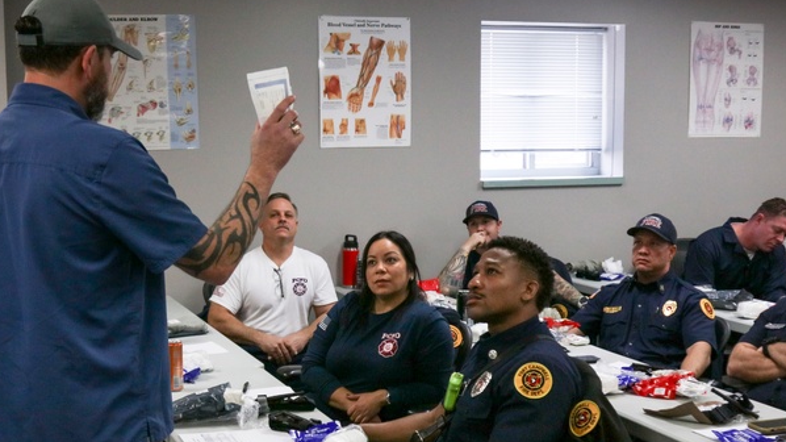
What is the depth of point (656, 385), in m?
3.047
